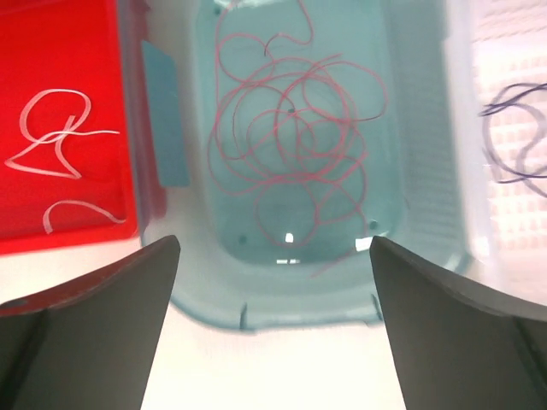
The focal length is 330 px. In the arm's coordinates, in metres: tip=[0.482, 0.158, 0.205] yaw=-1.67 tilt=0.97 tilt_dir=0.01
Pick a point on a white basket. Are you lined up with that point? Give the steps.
White basket: pixel (500, 51)
Going straight down, the gripper lands at: (302, 241)
Error right in the picture ≈ 0.185 m
Error up in the picture ≈ 0.172 m
Picture right, in the arm's axes = (cos(yaw), sin(yaw)) = (cos(-1.67), sin(-1.67)) = (-0.099, -0.995)
Picture up, in the arm's axes = (-sin(yaw), cos(yaw)) = (0.995, -0.099)
Move = error right × picture right + error up × picture up = 0.185 × (-0.099, -0.995) + 0.172 × (0.995, -0.099) = (0.153, -0.201) m
Goal = tip + move = (0.482, 0.158) + (0.153, -0.201) = (0.635, -0.043) m
Distance to move = √(0.153² + (-0.201)²) = 0.253 m
Lined up (within 0.02 m)? 0.253 ≥ 0.02, so no
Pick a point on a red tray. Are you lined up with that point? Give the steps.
Red tray: pixel (86, 51)
Going straight down, the gripper lands at: (302, 241)
Error right in the picture ≈ -0.235 m
Error up in the picture ≈ 0.210 m
Picture right, in the arm's axes = (cos(yaw), sin(yaw)) = (cos(-1.67), sin(-1.67)) = (-0.099, -0.995)
Picture up, in the arm's axes = (-sin(yaw), cos(yaw)) = (0.995, -0.099)
Move = error right × picture right + error up × picture up = -0.235 × (-0.099, -0.995) + 0.210 × (0.995, -0.099) = (0.232, 0.213) m
Goal = tip + move = (0.482, 0.158) + (0.232, 0.213) = (0.714, 0.371) m
Distance to move = √(0.232² + 0.213²) = 0.315 m
Lined up (within 0.02 m)? 0.315 ≥ 0.02, so no
